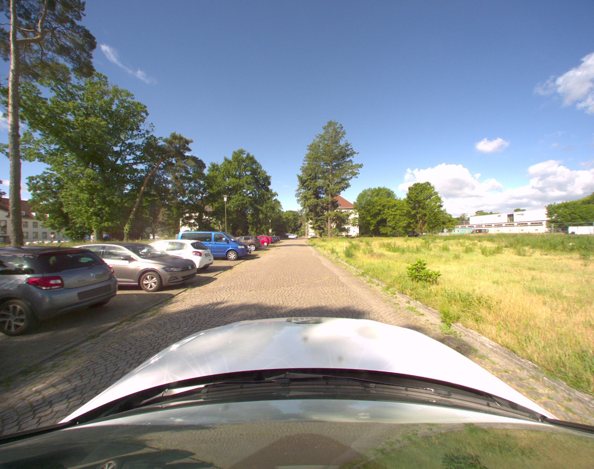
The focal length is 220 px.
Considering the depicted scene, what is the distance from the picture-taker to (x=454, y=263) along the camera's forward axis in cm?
1029

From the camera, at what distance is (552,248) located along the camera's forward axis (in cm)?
1303

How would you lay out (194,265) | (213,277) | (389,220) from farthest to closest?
1. (389,220)
2. (213,277)
3. (194,265)

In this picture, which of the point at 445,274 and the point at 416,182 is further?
the point at 416,182

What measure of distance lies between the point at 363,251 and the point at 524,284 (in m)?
8.93

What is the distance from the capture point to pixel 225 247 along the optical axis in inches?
583

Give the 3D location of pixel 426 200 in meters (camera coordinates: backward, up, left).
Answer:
(-42.30, 6.18, -23.80)

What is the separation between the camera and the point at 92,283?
4.47 meters

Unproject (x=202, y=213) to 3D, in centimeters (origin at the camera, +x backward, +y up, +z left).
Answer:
(-4722, 414, 2097)

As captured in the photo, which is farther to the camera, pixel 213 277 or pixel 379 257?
pixel 379 257

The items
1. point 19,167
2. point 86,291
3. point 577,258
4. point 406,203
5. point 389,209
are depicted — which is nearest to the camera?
point 86,291

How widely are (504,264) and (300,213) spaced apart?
54.1 meters

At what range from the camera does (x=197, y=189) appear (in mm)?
53406

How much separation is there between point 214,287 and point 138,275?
2.24 m

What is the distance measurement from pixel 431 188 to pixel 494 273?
4248 cm

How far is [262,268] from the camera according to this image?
10.3 metres

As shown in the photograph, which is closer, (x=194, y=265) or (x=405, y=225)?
(x=194, y=265)

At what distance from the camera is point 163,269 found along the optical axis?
6.68 m

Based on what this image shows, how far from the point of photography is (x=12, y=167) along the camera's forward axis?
44.2 feet

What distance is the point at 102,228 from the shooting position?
34.7 m

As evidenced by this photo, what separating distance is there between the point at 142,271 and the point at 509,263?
13685 mm

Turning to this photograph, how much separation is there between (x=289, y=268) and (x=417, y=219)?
42853 millimetres

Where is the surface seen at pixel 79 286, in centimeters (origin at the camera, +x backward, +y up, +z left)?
(-427, -101, 426)
